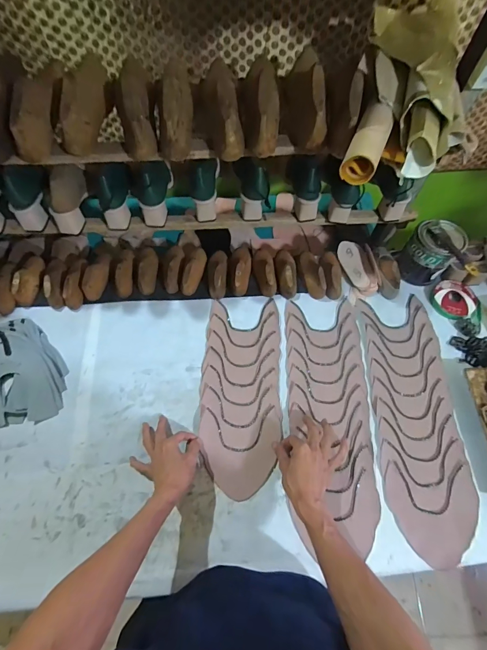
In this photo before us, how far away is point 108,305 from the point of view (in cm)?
80.6

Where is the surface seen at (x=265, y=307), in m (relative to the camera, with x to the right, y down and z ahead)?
(0.054, -0.041, 0.807)

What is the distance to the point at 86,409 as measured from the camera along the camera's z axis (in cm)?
70.6

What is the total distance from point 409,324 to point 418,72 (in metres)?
0.49

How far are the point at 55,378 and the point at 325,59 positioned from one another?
3.092ft

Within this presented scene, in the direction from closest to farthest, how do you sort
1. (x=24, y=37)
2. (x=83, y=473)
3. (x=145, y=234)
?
(x=83, y=473)
(x=24, y=37)
(x=145, y=234)

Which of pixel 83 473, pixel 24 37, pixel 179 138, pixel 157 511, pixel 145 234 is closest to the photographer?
pixel 157 511

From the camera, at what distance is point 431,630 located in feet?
3.85

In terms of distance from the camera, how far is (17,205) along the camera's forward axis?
2.355 ft

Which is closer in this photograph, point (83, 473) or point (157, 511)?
point (157, 511)

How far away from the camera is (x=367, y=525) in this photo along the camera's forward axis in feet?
2.01

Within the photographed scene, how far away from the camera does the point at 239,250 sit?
0.85 meters

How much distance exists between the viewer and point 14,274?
78.5 centimetres

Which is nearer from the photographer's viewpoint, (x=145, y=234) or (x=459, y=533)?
(x=459, y=533)

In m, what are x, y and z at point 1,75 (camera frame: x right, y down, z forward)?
(-0.478, -0.491, 0.659)

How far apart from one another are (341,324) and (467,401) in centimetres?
30.0

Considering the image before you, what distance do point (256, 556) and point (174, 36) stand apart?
106.4 cm

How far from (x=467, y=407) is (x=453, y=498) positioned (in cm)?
18.3

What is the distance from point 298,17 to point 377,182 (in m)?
0.38

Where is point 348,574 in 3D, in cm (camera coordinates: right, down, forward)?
(13.2, 31.4, 42.0)

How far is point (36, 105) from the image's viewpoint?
57.1cm

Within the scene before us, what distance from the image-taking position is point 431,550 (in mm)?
598
